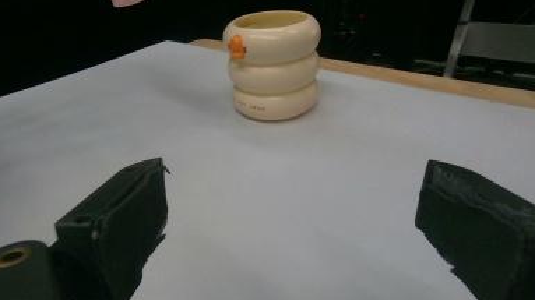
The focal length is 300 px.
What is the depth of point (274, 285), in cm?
18.4
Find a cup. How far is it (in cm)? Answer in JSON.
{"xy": [270, 38], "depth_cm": 28.5}
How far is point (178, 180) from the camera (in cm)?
27.3
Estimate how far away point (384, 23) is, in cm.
178.1
